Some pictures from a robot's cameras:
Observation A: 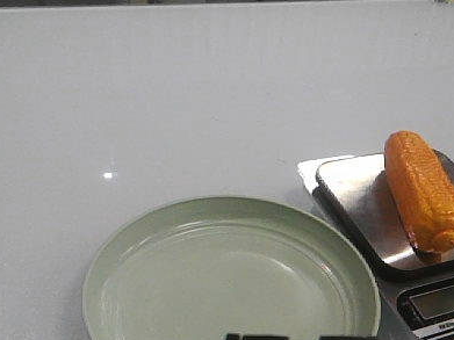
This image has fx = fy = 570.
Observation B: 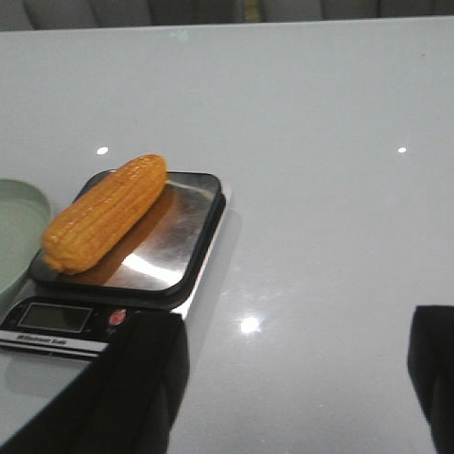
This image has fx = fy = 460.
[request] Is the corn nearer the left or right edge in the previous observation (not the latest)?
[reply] Right.
